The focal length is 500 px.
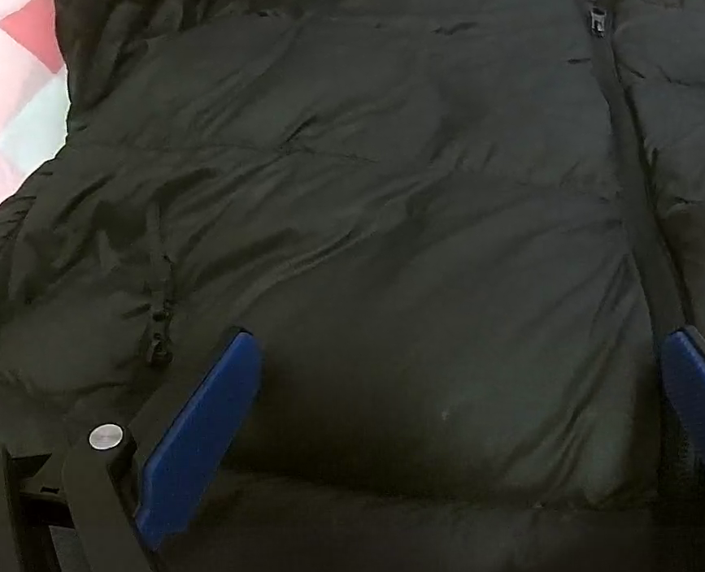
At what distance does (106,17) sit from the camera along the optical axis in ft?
0.623

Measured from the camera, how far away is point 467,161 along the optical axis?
182 mm

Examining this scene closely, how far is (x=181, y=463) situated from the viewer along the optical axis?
0.291ft

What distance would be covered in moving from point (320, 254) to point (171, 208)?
66 millimetres

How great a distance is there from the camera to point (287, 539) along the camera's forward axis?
126mm

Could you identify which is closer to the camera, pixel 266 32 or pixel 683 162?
pixel 683 162

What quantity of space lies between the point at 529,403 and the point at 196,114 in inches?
6.51

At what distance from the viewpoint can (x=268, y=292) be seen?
0.525 ft

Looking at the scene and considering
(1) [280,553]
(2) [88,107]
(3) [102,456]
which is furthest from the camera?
(2) [88,107]

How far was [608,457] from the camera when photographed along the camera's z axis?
0.119 m

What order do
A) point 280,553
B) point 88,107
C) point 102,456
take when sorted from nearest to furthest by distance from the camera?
point 102,456
point 280,553
point 88,107

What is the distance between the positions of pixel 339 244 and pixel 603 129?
0.128m

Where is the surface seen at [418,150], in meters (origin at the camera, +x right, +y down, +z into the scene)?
(0.024, -0.051, 0.185)

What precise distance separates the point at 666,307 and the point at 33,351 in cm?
22.9

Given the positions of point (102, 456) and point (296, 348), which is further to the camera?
point (296, 348)

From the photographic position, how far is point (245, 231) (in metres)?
0.174

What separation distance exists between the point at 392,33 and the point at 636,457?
21.3cm

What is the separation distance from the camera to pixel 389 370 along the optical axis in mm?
138

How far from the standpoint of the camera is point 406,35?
8.93 inches

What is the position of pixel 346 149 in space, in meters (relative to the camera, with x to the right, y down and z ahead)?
(-0.003, -0.051, 0.186)

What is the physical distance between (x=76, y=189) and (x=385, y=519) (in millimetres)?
172

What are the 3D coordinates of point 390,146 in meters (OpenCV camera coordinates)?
(0.014, -0.053, 0.187)

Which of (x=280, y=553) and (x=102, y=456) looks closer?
(x=102, y=456)
